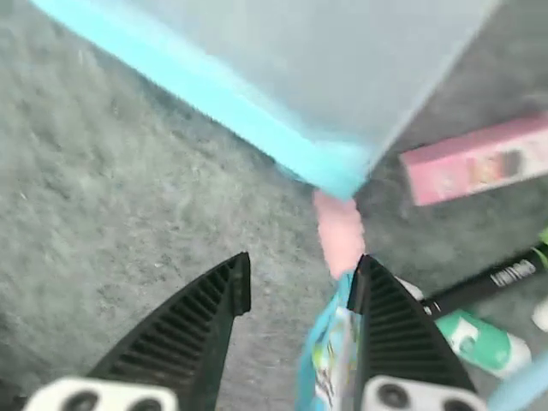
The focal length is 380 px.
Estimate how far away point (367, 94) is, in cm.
13.7
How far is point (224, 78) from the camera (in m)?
0.135
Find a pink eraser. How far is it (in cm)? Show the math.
Pixel: (503, 154)
Edge pixels: (473, 132), (488, 189)
Span in the image = √((488 − 473)² + (189 − 132)²) = 59 px
Physical span ≈ 2.2 cm
Depth = focal length × physical span ÷ span in the image = 380 × 2.2 ÷ 59 = 14.2 cm
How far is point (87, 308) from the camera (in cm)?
18.4
